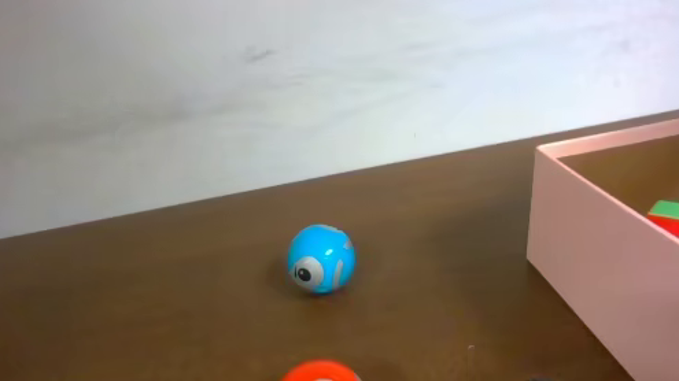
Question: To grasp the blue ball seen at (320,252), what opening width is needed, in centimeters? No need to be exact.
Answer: approx. 6 centimeters

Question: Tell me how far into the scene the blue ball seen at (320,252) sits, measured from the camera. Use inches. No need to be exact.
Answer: approx. 14 inches

